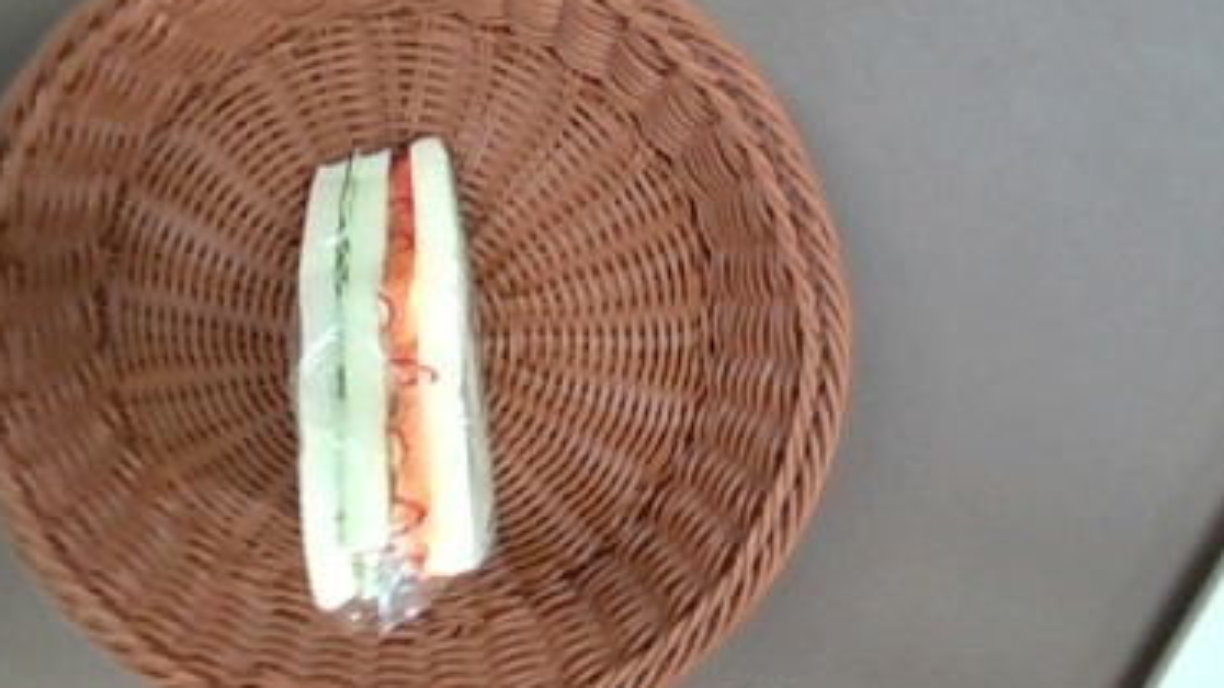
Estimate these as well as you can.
farther item, the basket at [712, 284] vs the sandwich at [393, 380]: the basket
the sandwich at [393, 380] width, estimated: 54 mm
spatial distance the basket at [712, 284] to the sandwich at [393, 380]: 132 mm
